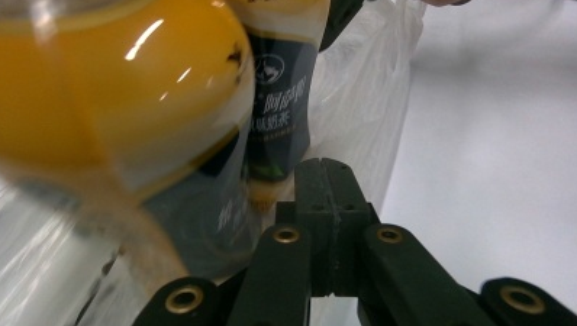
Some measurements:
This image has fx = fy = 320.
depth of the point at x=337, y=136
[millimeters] 225mm.
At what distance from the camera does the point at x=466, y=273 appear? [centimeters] 17cm.
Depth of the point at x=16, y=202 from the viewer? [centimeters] 19cm.
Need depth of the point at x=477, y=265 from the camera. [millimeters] 170mm.
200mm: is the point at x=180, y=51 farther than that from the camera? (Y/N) N.
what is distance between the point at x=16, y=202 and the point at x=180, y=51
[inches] 7in.
